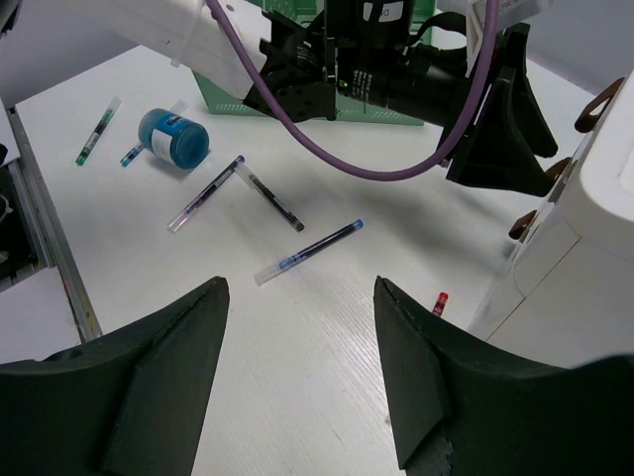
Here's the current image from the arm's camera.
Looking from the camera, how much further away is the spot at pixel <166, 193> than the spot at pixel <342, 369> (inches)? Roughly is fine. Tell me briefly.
Looks like 6 inches.
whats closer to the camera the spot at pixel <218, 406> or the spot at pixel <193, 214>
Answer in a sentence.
The spot at pixel <218, 406> is the nearer one.
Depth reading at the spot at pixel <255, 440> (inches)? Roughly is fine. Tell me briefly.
Looks like 14 inches.
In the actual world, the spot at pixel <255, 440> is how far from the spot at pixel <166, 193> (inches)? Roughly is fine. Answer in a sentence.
I'd say 13 inches.
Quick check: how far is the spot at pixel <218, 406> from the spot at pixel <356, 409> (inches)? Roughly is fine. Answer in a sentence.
That's roughly 5 inches.
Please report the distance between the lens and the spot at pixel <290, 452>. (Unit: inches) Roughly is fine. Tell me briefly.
Looks like 14 inches.
